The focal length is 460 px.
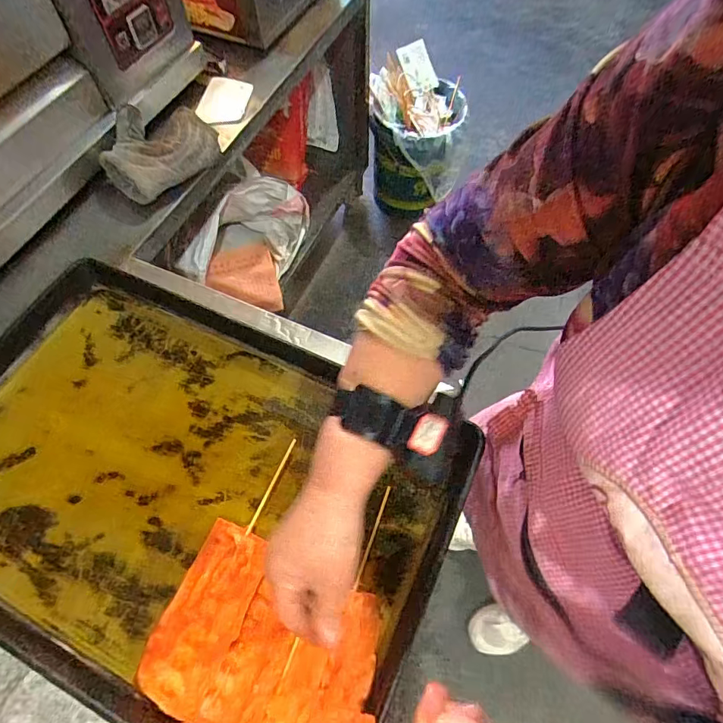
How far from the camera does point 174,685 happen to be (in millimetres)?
440

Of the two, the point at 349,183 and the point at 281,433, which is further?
the point at 349,183

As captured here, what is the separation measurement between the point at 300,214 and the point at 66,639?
1.12 metres

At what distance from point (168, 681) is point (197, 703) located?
35 millimetres

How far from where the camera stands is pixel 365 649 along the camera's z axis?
456 millimetres

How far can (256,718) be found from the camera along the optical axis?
427 mm

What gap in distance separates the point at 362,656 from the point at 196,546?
8.34 inches

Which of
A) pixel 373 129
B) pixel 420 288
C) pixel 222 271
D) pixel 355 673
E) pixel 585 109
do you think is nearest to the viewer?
pixel 585 109

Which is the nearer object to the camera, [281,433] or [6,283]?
[281,433]

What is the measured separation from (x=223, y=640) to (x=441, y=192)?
1.54 m

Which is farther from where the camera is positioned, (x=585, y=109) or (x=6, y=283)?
(x=6, y=283)

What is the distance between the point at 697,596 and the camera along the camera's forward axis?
0.698 ft

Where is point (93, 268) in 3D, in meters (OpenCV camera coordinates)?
(-0.370, -0.128, 0.632)

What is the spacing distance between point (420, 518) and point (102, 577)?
35.2cm

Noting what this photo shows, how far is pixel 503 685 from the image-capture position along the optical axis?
104.6cm

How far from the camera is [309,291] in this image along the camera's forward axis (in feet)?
5.11

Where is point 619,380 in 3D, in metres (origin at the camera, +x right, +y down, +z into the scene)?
(0.138, 0.010, 0.246)

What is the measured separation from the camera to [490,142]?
2.00 meters

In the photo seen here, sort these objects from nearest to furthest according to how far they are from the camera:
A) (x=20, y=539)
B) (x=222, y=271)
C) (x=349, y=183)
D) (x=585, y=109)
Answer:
(x=585, y=109) → (x=20, y=539) → (x=222, y=271) → (x=349, y=183)

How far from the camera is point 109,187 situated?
0.81m

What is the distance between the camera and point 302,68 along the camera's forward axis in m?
1.23

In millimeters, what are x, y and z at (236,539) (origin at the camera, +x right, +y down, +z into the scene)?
(-135, 194, 498)

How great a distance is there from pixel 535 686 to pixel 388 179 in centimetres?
148.9
